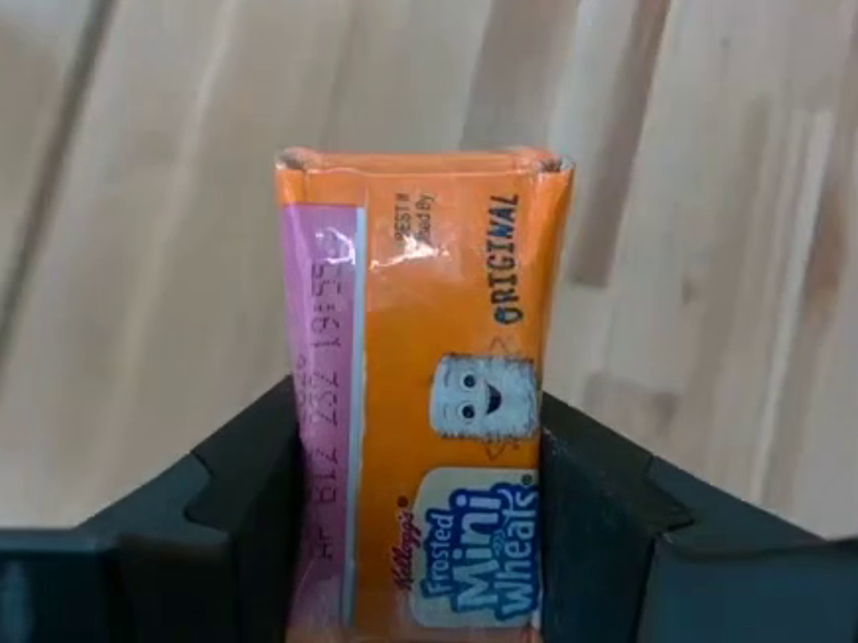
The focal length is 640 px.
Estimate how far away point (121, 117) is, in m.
0.349
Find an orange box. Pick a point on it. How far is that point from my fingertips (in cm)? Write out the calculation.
Where the fingertips would meet: pixel (410, 405), depth ≈ 11.0 cm
Orange box: pixel (419, 231), depth ≈ 7.9 cm
Ahead = object depth - fingertip depth = 7.9 - 11.0 = -3.1 cm
Right of the fingertips ≈ -0.2 cm
Down from the fingertips ≈ -2.7 cm
Distance = √(ahead² + right² + down²) = √((-3.1)² + (-0.2)² + (-2.7)²) = 4.1 cm
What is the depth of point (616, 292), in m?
0.313
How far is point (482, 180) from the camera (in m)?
0.079
